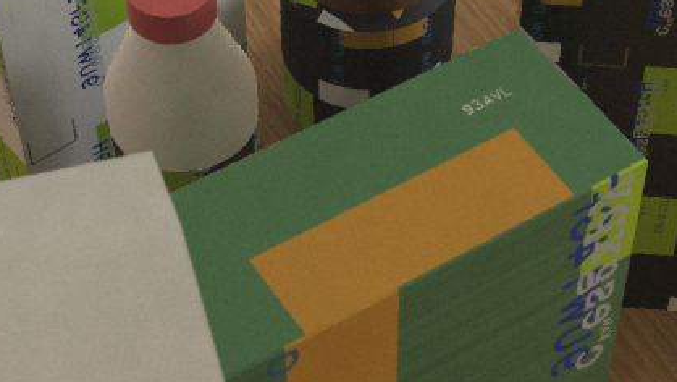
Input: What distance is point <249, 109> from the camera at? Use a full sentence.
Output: The distance between the lens and point <249, 109> is 26.7 inches.
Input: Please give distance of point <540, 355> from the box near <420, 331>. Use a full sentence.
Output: The 3D distance between point <540, 355> and the box near <420, 331> comes to 2.5 inches.
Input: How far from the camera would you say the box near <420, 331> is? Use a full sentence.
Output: The picture puts the box near <420, 331> at a depth of 20.5 inches.
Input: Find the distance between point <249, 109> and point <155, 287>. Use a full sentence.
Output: The 3D distance between point <249, 109> and point <155, 287> comes to 17.6 inches.
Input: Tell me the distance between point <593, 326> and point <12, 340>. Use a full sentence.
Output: The real-world distance between point <593, 326> and point <12, 340> is approximately 14.5 inches.
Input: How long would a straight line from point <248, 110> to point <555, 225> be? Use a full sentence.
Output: In the real scene, point <248, 110> and point <555, 225> are separated by 7.2 inches, point to point.
